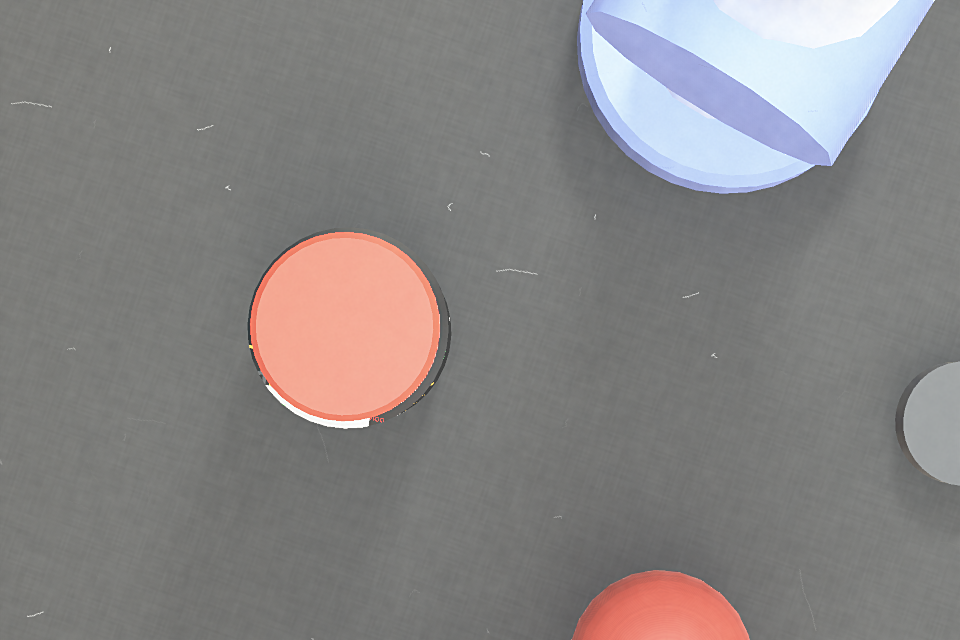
**Question:** How much distance separates the camera from the jar at 349,328 (inches)? Return JSON.
**Answer:** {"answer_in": 30.0}

**Question:** Distance between the surface at 394,275 and the jar at 349,328 please
Report lengths in inches. Return JSON.
**Answer:** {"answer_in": 0.9}

**Question:** Which lies at the greater depth: the surface at 394,275 or the surface at 731,64? Return JSON.
**Answer:** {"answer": "surface at 394,275"}

**Question:** Could you estimate how far the surface at 590,35 is from the camera (inches)? Return JSON.
**Answer:** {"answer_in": 32.6}

